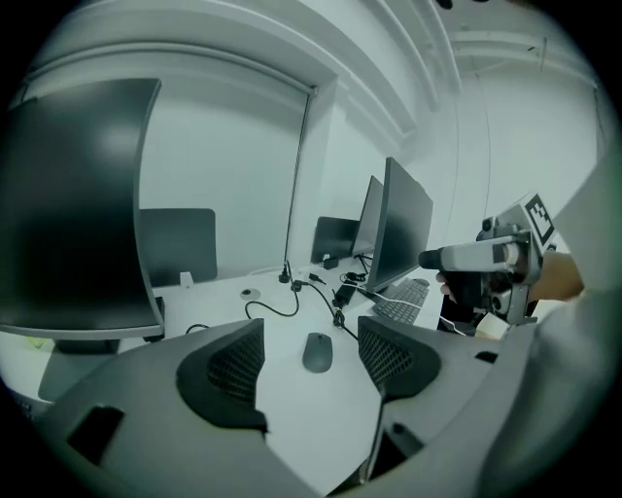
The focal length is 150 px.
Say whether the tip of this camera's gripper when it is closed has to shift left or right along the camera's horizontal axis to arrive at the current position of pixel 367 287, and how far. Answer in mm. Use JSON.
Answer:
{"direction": "right", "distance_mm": 133}

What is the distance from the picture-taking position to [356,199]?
91.9cm

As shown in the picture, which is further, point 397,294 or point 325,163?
point 325,163

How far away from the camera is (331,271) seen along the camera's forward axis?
716mm

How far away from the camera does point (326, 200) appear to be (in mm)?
716

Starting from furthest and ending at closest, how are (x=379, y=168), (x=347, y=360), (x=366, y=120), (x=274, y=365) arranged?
(x=379, y=168), (x=366, y=120), (x=347, y=360), (x=274, y=365)

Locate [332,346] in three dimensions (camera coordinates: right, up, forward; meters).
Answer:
(0.051, -0.234, 0.306)

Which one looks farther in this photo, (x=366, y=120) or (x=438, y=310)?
(x=366, y=120)

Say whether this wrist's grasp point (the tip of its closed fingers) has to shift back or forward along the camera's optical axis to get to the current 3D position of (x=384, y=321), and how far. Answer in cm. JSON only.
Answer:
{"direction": "back", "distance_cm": 3.9}

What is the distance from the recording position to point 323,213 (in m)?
0.73

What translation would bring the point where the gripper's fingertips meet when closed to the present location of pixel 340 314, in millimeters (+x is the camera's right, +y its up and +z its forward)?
(75, -135, 278)

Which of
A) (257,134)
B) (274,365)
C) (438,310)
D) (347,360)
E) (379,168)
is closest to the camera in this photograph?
(274,365)

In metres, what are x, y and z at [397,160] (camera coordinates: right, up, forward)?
(0.808, 0.820, 1.132)

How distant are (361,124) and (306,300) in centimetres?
103.6

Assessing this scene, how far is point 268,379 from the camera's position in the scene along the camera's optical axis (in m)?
0.21

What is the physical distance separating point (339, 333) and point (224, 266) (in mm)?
643

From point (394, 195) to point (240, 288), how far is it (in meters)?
0.53

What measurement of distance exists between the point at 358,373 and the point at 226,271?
0.73 meters

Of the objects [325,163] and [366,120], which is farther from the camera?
[366,120]

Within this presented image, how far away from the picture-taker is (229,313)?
1.128ft

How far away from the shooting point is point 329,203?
2.417ft

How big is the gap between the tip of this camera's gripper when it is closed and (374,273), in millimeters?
261

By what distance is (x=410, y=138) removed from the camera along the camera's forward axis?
105.1 cm

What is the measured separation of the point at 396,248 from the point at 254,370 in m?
0.40

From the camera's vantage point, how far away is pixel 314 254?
712 mm

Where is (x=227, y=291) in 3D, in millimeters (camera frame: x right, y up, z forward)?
(-270, -141, 428)

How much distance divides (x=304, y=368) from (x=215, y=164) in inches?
30.89
